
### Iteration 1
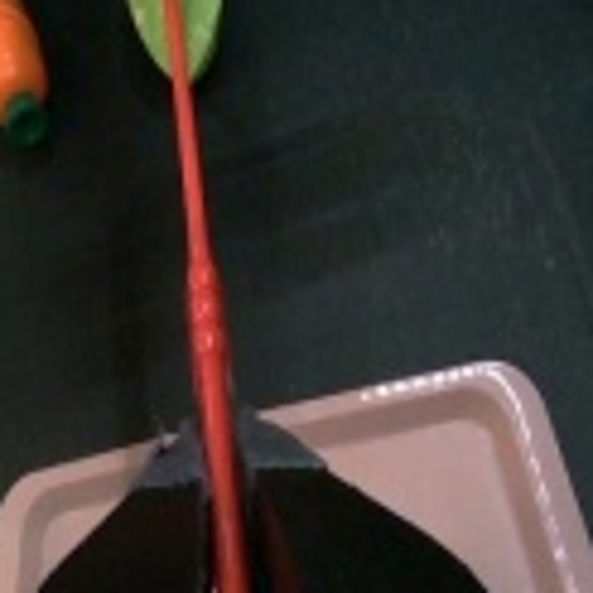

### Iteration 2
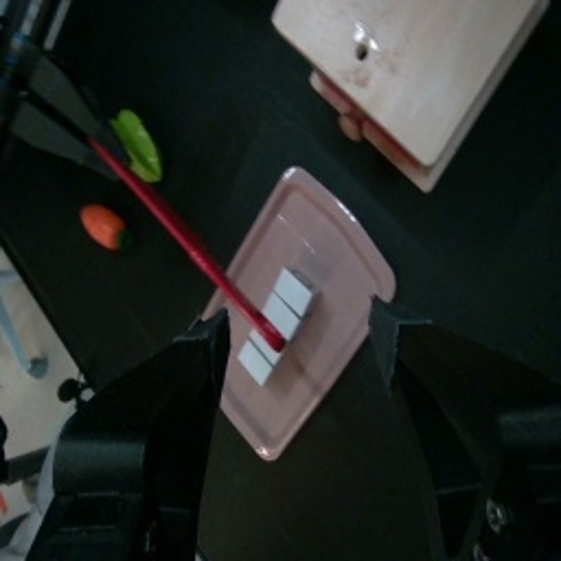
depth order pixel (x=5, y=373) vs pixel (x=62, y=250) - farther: pixel (x=5, y=373)
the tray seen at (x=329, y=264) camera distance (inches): 14.2
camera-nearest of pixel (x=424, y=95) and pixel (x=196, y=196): pixel (x=424, y=95)
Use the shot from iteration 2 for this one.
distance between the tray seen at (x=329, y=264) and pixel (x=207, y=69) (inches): 9.2
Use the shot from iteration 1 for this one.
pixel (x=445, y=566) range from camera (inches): 3.5
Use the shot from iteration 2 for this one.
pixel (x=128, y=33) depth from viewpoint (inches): 18.2
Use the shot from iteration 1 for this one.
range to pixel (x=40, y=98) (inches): 14.8
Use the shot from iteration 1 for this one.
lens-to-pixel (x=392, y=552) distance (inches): 3.6
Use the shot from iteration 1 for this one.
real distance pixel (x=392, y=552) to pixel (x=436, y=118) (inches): 10.8
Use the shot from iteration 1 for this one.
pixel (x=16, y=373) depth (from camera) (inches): 13.0
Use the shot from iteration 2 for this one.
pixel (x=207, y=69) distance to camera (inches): 16.4
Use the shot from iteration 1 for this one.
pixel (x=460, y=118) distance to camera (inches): 13.7
